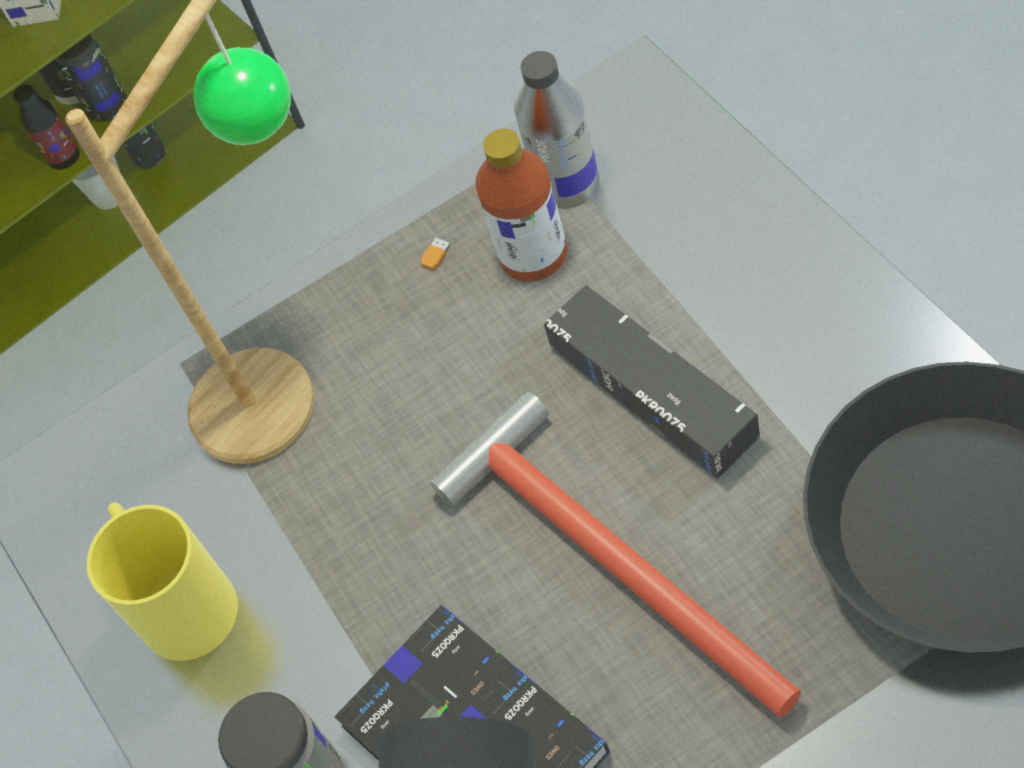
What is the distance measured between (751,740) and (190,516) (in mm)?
501

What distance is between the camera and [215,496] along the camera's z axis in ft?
4.767

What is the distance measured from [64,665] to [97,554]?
1.007m

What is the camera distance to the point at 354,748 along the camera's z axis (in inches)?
51.85

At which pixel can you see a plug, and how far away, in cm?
(434, 254), 153.0 cm

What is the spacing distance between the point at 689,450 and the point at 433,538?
217 mm

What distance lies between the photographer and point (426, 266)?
152.9cm

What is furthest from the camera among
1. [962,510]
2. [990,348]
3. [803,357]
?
[990,348]

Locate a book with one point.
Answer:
(467,687)

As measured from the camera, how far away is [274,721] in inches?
48.26

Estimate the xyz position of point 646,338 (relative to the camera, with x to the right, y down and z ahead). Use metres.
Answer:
(0.109, -0.037, 1.412)

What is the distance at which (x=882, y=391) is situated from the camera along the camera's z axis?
1.347 meters

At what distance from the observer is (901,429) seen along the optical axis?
4.482 ft

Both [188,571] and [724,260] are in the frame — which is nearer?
[188,571]

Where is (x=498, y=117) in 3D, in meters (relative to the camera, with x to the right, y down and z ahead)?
(-0.020, -0.400, 2.607)

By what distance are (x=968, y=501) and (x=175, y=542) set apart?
0.619 metres

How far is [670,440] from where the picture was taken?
1.400m

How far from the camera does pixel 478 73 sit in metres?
2.658

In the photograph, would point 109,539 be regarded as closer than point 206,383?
Yes
